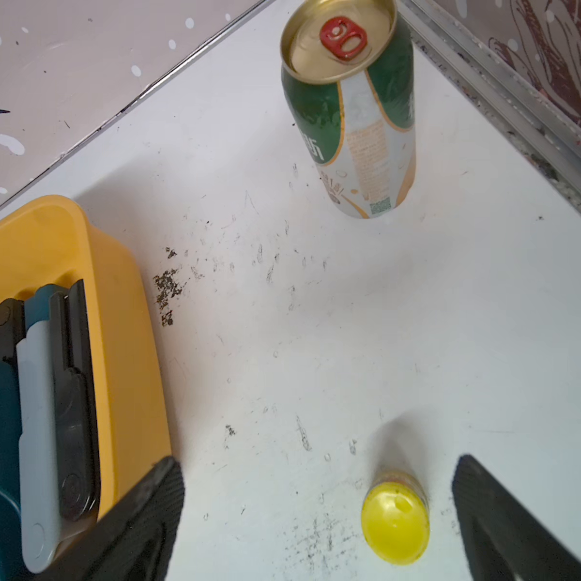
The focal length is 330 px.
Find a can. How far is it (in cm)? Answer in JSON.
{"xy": [347, 49], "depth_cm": 14.4}
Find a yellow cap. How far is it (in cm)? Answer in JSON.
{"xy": [395, 519], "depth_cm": 16.0}
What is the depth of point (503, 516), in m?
0.071
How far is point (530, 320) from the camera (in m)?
0.197
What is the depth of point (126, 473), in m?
0.178
